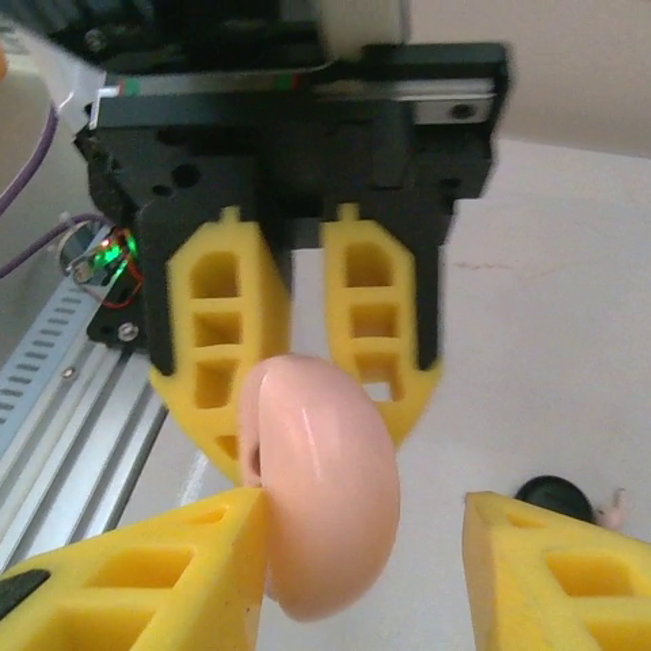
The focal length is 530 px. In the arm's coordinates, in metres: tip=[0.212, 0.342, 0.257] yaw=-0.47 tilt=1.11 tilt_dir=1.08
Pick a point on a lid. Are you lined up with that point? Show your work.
Lid: pixel (330, 502)
Spot straight below the gripper: (368, 516)
Error right in the image ≈ -0.007 m
Error up in the image ≈ -0.004 m
Image right, in the arm's axes = (cos(yaw), sin(yaw)) = (cos(-0.47), sin(-0.47)) = (0.892, -0.453)
Image up, in the arm's axes = (-sin(yaw), cos(yaw)) = (0.453, 0.892)
Move = error right · image right + error up · image up = -0.007 · (0.892, -0.453) + (-0.004) · (0.453, 0.892) = (-0.008, 0.000) m
Target = tip + move = (0.212, 0.342) + (-0.008, 0.000) = (0.204, 0.342) m
Distance to move = √((-0.008)² + 0.000²) = 0.008 m
Lined up (within 0.02 m)? 0.008 < 0.02, so yes
